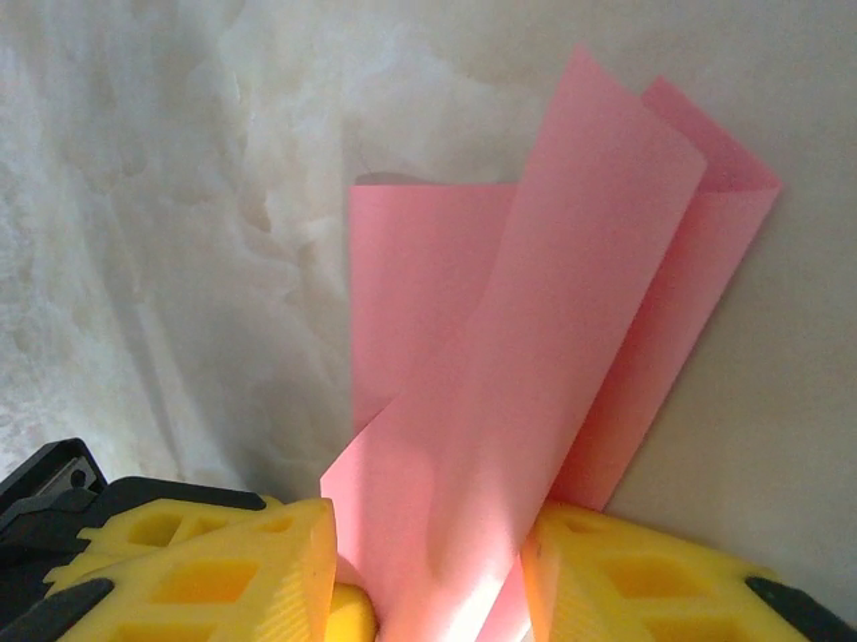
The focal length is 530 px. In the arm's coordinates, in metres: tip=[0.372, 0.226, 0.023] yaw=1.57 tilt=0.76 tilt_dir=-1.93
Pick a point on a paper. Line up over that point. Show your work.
Paper: at (536, 375)
Going straight down, the gripper lands at: (449, 514)
Gap right in the picture: about 0.015 m
Gap up in the picture: about 0.030 m
Picture right, in the arm's axes = (cos(yaw), sin(yaw)) = (cos(1.57), sin(1.57)) = (0.001, 1.000)
Picture up, in the arm's axes = (-sin(yaw), cos(yaw)) = (-1.000, 0.001)
Move = gap right * picture right + gap up * picture up = 0.015 * (0.001, 1.000) + 0.030 * (-1.000, 0.001) = (-0.030, 0.015) m
New position = tip + move = (0.372, 0.226) + (-0.030, 0.015) = (0.342, 0.241) m
Length of the move = sqrt((-0.030)^2 + 0.015^2) = 0.034 m
Lined up before moving (within 0.02 m)? 0.034 >= 0.02, so no
